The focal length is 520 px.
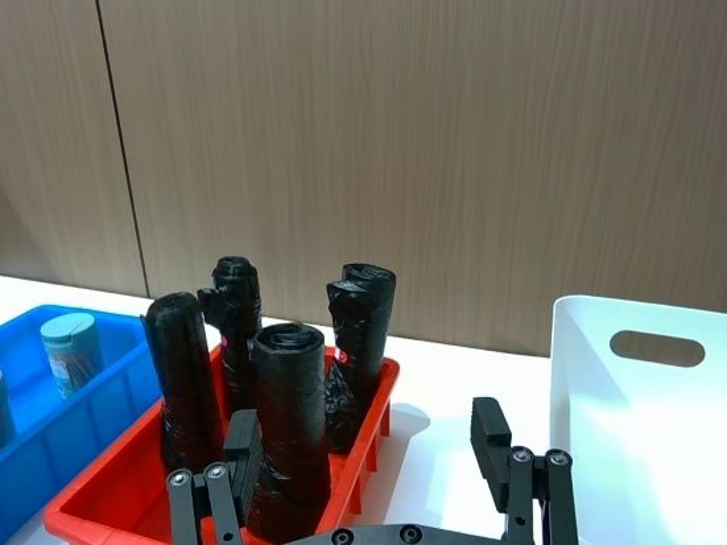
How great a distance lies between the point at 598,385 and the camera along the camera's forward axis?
51.9cm

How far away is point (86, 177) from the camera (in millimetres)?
714

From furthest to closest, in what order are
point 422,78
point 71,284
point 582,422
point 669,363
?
point 71,284 → point 669,363 → point 422,78 → point 582,422

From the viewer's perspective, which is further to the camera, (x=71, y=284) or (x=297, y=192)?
(x=71, y=284)

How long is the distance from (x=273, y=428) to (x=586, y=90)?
42.1 cm

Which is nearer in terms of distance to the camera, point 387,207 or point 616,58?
point 616,58

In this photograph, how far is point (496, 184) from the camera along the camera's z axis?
0.558 meters

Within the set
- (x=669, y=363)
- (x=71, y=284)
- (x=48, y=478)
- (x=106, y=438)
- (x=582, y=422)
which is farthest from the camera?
(x=71, y=284)

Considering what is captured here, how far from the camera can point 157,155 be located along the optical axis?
0.668 m

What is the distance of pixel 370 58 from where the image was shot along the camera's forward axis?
546 millimetres

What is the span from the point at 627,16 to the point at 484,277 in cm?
29.3

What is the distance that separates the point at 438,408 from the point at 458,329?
0.133 meters

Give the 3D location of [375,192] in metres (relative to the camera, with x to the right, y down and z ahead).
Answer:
(0.014, -0.094, 0.601)

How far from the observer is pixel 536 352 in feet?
2.036

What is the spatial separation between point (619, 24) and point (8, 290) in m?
0.883

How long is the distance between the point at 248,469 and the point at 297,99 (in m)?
0.510

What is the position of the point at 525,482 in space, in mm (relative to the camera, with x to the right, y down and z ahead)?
(42, 55, 138)

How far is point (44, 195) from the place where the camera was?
74.9 cm

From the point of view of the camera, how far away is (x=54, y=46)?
0.649 meters

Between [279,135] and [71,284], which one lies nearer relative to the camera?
[279,135]

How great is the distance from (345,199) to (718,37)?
1.284 feet

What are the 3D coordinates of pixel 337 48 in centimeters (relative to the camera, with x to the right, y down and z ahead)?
(-2.8, -24.2, 55.1)

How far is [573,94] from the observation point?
0.504 m
